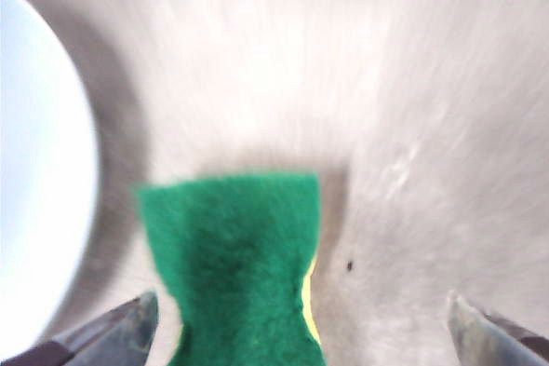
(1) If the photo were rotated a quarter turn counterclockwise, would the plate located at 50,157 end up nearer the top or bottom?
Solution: bottom
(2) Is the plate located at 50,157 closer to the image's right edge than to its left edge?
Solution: no
